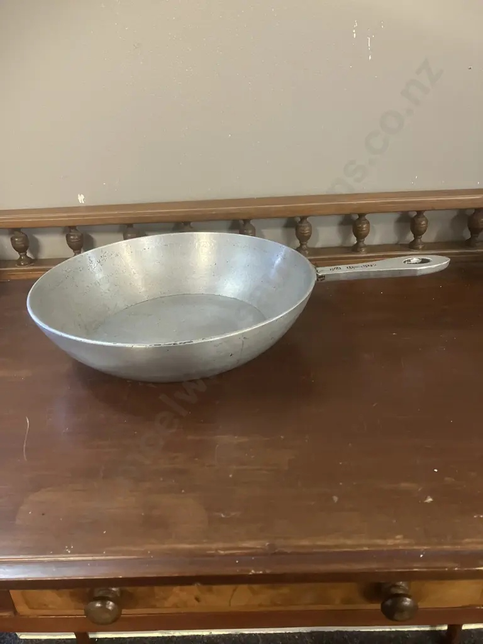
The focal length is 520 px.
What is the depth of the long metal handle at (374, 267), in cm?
59.5
